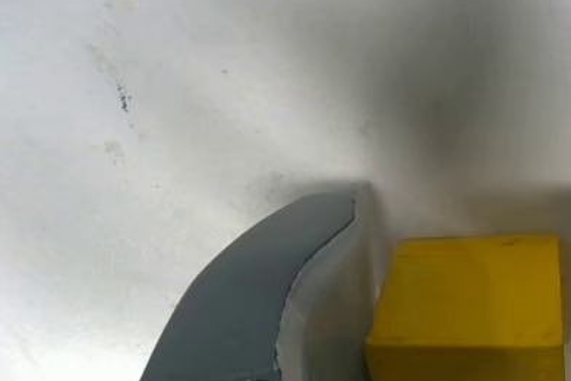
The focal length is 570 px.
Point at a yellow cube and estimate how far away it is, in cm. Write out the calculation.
Location: (475, 311)
Opposite edges: (370, 332), (564, 325)
Apparent size = √((564 − 370)² + (332 − 325)²) = 194 px
Actual size ≈ 4.0 cm
Depth = focal length × actual size ÷ apparent size = 570 × 4.0 ÷ 194 = 11.8 cm
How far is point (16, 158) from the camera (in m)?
0.167
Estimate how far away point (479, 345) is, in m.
0.115
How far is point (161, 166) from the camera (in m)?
0.155
